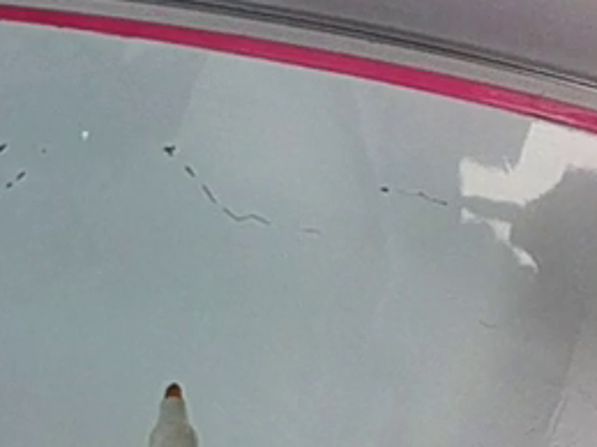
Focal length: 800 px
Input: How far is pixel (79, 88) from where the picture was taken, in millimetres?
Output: Estimated at 261 mm.
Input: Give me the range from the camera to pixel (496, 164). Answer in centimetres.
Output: Approximately 21.1 cm.
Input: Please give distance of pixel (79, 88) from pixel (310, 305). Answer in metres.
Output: Estimated: 0.107 m.
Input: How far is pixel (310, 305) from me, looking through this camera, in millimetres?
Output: I'd say 243 mm.
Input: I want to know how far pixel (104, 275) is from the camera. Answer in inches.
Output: Roughly 10.7 in.
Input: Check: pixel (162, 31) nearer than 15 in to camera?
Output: yes
